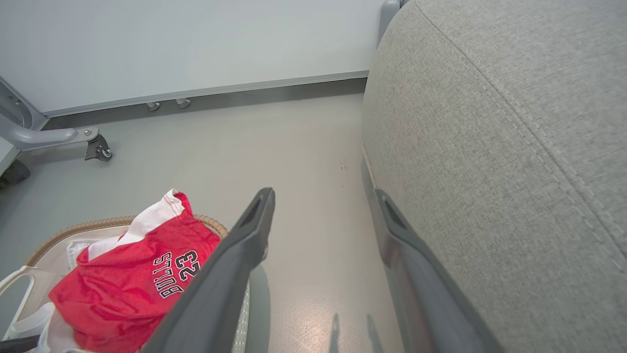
Between the point at column 157, row 233 and the wall @ column 195, row 43, the object deeper in the scene is the wall @ column 195, row 43.
Taking the point at column 515, row 32 as the reference, the point at column 299, row 279 is farther away by 23.3 centimetres.
Of the point at column 240, row 231 and the point at column 218, row 79, the one with the larger depth is the point at column 218, row 79.
